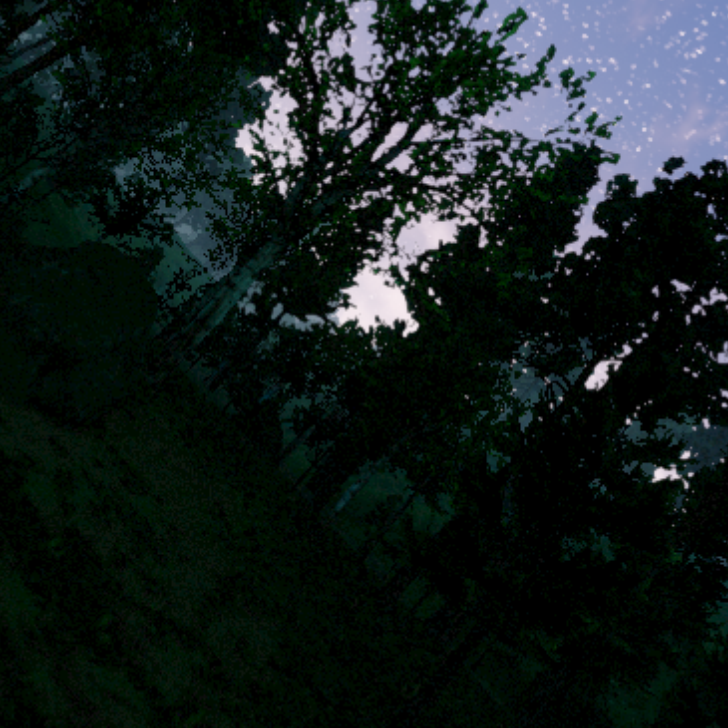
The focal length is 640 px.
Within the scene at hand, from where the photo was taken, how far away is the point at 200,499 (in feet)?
72.2

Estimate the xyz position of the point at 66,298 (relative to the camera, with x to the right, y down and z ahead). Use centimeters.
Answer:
(-945, -226, 2030)

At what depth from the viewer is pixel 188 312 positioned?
1782 inches

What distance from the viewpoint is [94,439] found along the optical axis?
1988cm

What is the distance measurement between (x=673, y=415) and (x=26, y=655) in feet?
61.4

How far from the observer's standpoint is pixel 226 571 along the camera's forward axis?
792 inches

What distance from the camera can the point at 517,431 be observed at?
21.8 meters

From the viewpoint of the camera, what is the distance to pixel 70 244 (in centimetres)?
5888

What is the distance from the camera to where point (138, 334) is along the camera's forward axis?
72.0 feet

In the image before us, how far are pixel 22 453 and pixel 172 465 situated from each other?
271 inches

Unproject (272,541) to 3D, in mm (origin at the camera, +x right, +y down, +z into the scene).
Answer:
(-3101, 5785, 23026)

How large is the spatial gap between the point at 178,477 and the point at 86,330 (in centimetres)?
573

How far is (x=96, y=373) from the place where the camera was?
20.3 metres

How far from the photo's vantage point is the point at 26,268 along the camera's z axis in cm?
2028

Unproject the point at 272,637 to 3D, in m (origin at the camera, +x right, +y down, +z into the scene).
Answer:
(-2.52, 7.34, 19.17)
